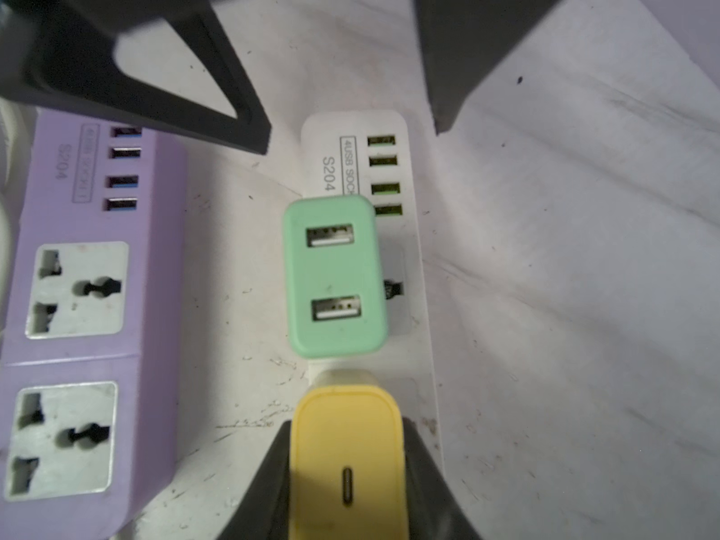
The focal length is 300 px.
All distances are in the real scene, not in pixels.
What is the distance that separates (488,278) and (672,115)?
172 mm

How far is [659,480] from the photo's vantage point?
15.9 centimetres

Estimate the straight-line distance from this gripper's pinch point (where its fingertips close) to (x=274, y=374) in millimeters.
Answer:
60

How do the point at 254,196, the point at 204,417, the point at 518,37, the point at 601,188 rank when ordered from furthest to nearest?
the point at 601,188
the point at 254,196
the point at 204,417
the point at 518,37

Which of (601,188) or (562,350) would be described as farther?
(601,188)

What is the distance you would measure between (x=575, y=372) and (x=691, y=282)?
9.1cm

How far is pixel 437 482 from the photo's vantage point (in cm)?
7.3

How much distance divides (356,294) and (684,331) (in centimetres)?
20.3

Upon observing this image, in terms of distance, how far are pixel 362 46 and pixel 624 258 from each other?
0.634 feet

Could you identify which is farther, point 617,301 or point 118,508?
point 617,301

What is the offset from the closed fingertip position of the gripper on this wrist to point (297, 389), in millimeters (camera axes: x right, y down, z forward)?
(-26, 3, 48)

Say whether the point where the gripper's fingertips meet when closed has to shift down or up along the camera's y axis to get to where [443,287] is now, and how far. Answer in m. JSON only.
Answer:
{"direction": "up", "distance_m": 0.041}

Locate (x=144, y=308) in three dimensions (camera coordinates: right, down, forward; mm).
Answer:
(-84, 14, 113)

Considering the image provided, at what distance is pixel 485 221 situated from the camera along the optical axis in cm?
17.4

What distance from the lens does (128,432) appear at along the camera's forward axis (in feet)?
0.342

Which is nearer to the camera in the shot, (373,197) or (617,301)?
(373,197)

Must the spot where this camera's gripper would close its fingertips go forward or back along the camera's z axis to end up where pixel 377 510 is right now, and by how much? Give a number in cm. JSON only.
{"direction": "back", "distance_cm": 2.4}

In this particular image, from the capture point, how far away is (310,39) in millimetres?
182

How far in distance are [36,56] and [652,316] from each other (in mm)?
267

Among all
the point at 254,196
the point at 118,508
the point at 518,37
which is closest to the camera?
the point at 518,37

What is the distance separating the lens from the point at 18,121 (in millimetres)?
145

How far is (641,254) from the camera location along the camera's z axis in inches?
7.20

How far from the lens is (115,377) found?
0.348ft

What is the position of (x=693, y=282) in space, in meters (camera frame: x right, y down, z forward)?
(0.190, 0.007, 0.184)

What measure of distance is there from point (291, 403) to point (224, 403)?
0.031 m

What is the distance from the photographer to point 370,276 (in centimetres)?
8.6

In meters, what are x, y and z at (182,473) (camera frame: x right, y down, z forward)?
(-0.079, 0.084, 0.130)
